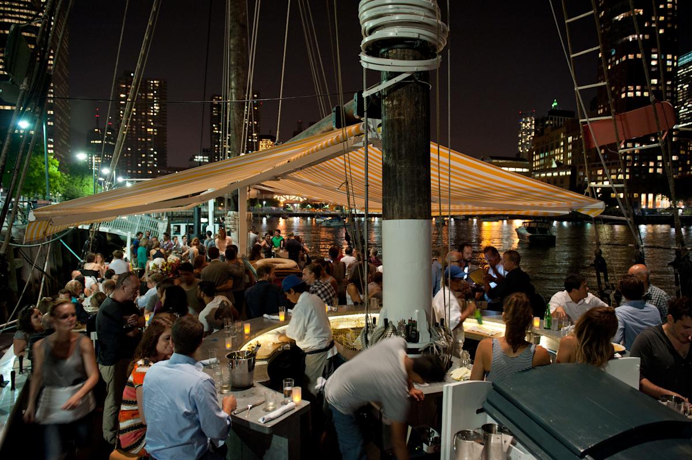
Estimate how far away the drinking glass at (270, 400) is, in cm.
310.4
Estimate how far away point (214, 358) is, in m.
3.801
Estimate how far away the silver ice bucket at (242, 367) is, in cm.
339.6
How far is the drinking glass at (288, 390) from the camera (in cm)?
318.8
